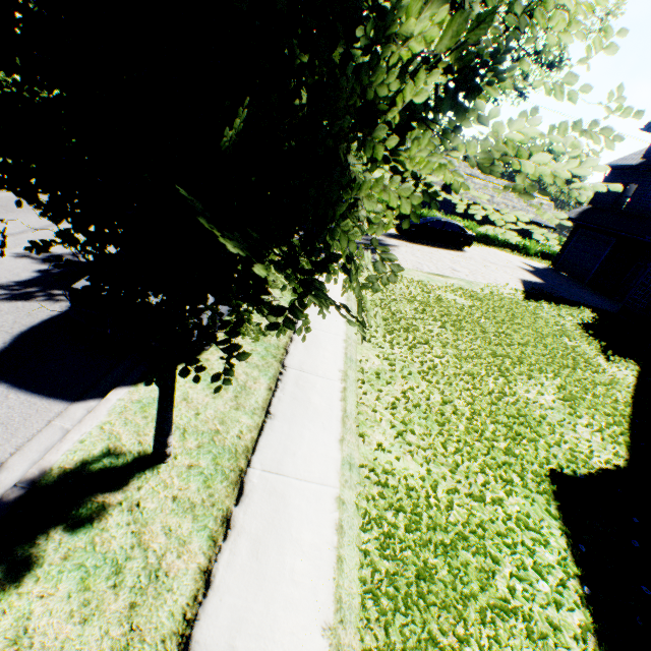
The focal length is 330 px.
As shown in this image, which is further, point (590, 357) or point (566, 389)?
point (590, 357)

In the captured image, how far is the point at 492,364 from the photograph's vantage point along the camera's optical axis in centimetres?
833

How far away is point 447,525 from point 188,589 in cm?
302

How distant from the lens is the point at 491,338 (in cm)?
965

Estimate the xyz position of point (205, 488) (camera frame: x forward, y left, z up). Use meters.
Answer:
(3.67, 1.35, -1.84)

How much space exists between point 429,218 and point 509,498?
62.7 feet

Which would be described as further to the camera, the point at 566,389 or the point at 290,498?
the point at 566,389

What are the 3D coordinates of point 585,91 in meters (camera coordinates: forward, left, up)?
(1.43, -1.14, 1.03)

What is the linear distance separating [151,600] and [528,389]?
790 centimetres

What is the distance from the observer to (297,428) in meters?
4.83

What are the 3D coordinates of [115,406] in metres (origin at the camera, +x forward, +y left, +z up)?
(4.29, 2.77, -1.07)

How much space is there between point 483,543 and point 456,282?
12090 millimetres

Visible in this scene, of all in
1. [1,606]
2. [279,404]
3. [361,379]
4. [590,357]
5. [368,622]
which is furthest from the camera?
[590,357]

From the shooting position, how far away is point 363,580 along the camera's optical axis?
132 inches

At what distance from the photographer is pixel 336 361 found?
22.0 ft

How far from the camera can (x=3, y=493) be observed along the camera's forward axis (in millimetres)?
3205

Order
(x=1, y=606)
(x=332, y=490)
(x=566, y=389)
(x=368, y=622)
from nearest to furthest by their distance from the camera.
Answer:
(x=1, y=606) < (x=368, y=622) < (x=332, y=490) < (x=566, y=389)

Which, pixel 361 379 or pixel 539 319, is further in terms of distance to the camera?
pixel 539 319

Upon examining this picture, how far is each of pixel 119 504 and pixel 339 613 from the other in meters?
2.39

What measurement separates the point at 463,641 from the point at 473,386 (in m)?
4.90

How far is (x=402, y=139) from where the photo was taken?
158 centimetres

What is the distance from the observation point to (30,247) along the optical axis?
2.18m

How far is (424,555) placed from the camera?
3771mm
